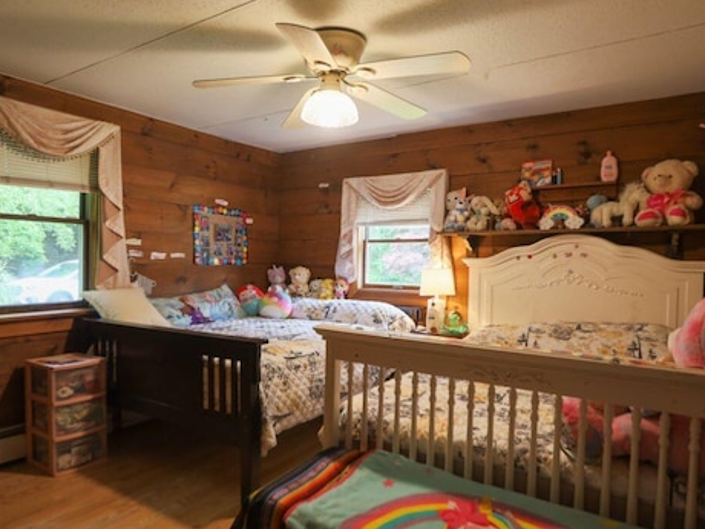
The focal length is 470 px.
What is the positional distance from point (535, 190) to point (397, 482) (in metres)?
2.69

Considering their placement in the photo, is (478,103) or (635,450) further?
(478,103)

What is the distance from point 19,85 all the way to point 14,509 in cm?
239

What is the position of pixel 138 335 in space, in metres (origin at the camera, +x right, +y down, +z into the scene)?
(-1.28, 0.42, 2.75)

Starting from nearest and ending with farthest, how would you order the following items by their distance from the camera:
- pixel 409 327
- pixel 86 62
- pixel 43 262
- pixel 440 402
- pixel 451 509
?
pixel 451 509 < pixel 440 402 < pixel 86 62 < pixel 43 262 < pixel 409 327

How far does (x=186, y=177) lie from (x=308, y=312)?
5.05 feet

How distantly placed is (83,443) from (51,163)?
1762mm

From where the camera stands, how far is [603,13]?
2.09m

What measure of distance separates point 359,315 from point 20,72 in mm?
2796

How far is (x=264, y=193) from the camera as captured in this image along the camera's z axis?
4686 mm

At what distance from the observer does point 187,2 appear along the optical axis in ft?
6.36

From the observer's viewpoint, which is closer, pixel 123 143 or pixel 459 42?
pixel 459 42

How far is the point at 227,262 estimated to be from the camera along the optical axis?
14.0ft

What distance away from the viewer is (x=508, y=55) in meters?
2.54

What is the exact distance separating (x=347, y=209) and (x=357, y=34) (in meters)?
2.27

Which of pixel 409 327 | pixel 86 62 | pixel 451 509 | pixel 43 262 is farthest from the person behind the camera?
pixel 409 327

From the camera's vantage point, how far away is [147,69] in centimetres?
265

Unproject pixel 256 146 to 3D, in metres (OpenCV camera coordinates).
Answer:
(-0.94, -1.14, 4.55)

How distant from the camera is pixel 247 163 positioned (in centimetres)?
447

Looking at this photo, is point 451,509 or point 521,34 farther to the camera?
point 521,34

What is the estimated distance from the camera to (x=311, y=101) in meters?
2.27

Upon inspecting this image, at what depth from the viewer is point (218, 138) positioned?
415cm

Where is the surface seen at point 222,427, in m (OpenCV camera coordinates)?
(-0.67, 0.83, 2.39)
